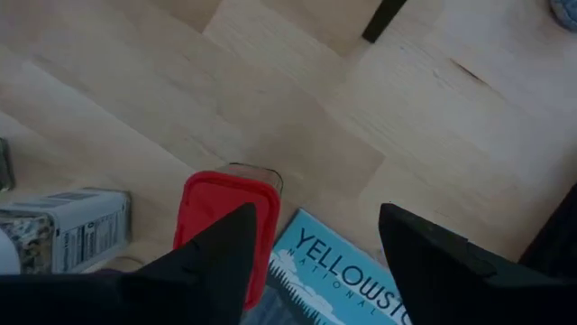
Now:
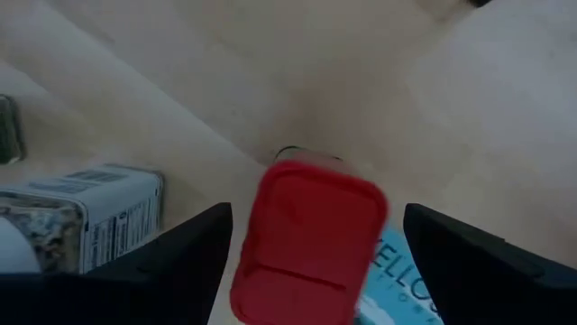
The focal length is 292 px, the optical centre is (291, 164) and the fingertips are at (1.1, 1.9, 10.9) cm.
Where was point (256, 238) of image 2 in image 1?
[182, 228]
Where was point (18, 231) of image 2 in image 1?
[5, 235]
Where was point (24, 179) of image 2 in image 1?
[11, 200]
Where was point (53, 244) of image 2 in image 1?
[31, 244]
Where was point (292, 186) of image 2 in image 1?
[205, 190]
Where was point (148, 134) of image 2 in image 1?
[117, 161]
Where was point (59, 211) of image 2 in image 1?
[36, 220]
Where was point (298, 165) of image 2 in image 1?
[209, 174]
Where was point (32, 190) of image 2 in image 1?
[16, 206]
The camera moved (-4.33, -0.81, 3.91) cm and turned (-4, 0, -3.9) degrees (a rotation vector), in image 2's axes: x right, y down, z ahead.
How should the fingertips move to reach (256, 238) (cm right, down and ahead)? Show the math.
In image 1: (182, 228)
Lens distortion: small
Corrected for the turn = (182, 228) rotated by (4, 0, 3.9) degrees = (180, 200)
Shift in x = 180 − 256 = -76 px
Pixels from centre = 180 − 291 = -111 px
Depth = (focal length × move right − pixels from centre × move ahead) ÷ shift = (292 × (-4.33) − (-111) × 3.91) ÷ (-76) = (-1264.36 − (-434.01)) ÷ (-76) = -830.35 ÷ (-76) = 10.9 cm
Right of the camera = (x − centre x) × depth ÷ focal length = (256 − 291) × 10.9 ÷ 292 = -1.3 cm
Down from the camera = (y − centre y) × depth ÷ focal length = (238 − 164) × 10.9 ÷ 292 = 2.8 cm
Offset = (right, down, depth) − fingertips = (-1.3, 2.8, 10.9) − (1.1, 1.9, 10.9) = (-2.4, 0.9, 0.0) cm
Would closing now pinch that exact spot? maybe
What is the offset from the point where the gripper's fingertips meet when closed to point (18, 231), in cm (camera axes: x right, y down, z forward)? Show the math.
In image 1: (5, 235)
Lens distortion: small
Corrected for the turn = (5, 235) rotated by (4, 0, 3.9) degrees = (5, 195)
Shift in y = 195 − 231 = -36 px
Pixels from centre = 195 − 164 = 31 px
Depth = (focal length × move down − pixels from centre × move ahead) ÷ shift = (292 × (-0.81) − 31 × 3.91) ÷ (-36) = (-236.52 − 121.21) ÷ (-36) = -357.73 ÷ (-36) = 9.9 cm
Right of the camera = (x − centre x) × depth ÷ focal length = (18 − 291) × 9.9 ÷ 292 = -9.3 cm
Down from the camera = (y − centre y) × depth ÷ focal length = (231 − 164) × 9.9 ÷ 292 = 2.3 cm
Offset = (right, down, depth) − fingertips = (-9.3, 2.3, 9.9) − (1.1, 1.9, 10.9) = (-10.4, 0.4, -1.0) cm
Would closing now pinch that exact spot? no
